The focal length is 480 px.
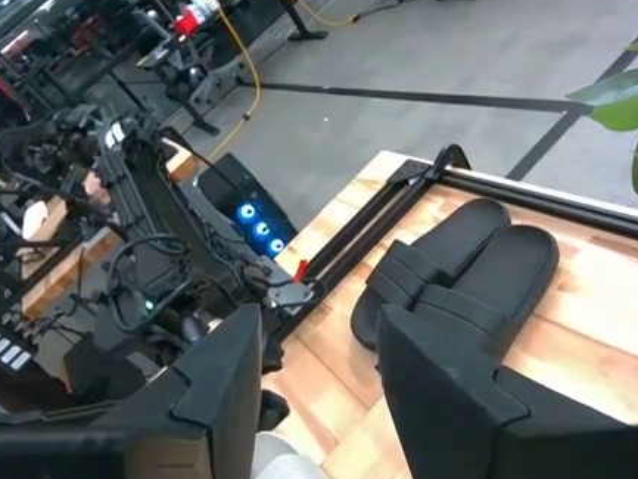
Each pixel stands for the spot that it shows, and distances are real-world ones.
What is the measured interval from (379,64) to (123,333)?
3.548m

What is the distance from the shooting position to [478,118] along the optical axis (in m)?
2.511

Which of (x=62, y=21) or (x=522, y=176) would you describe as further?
(x=62, y=21)

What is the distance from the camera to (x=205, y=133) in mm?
4785

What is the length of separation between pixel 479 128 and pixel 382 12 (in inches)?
96.26

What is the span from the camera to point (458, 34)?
3266mm

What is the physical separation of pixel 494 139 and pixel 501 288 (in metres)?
1.915

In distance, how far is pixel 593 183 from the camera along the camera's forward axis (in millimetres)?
1838

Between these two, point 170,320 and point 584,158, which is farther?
point 584,158

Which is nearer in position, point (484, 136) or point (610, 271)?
point (610, 271)

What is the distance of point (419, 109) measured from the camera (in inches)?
113.54

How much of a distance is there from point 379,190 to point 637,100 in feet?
2.233

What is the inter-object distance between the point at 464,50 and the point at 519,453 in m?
3.367

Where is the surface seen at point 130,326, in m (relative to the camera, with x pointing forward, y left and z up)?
(0.451, 0.183, -0.084)

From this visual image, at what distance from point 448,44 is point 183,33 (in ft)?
7.625

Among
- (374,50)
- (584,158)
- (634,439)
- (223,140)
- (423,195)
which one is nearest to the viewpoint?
(634,439)

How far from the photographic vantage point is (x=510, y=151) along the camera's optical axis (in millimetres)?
2205

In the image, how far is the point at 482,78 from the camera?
2.740m

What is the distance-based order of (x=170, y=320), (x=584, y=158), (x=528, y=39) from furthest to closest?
(x=528, y=39) → (x=584, y=158) → (x=170, y=320)

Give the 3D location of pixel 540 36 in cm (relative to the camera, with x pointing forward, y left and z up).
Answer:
(273.2, -121.8, 112.6)

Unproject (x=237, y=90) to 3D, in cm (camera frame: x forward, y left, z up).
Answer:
(516.5, 88.8, 162.0)

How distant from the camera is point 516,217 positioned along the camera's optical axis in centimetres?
69.5

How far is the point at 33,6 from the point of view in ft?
13.476
